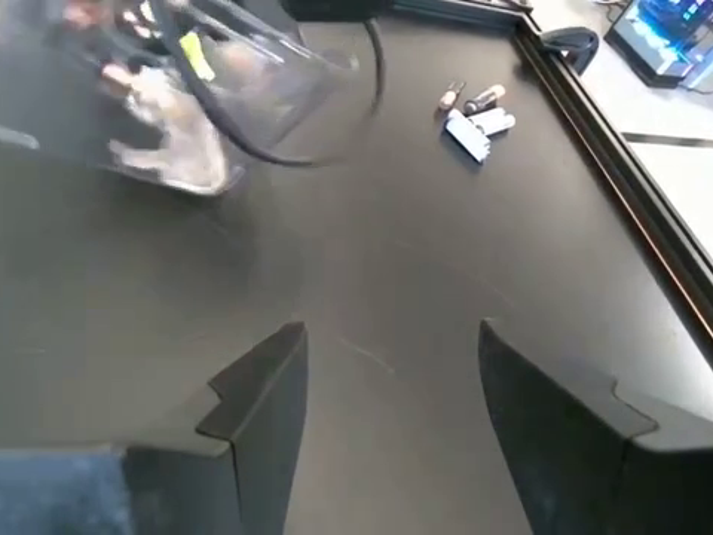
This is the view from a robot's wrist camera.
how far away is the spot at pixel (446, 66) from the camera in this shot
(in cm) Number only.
45.3

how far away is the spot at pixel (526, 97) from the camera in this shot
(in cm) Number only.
46.2

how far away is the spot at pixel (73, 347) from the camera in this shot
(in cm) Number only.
21.5

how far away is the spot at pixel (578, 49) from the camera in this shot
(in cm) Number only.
51.3

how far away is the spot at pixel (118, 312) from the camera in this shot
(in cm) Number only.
23.0

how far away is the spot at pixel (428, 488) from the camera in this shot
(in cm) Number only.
22.6

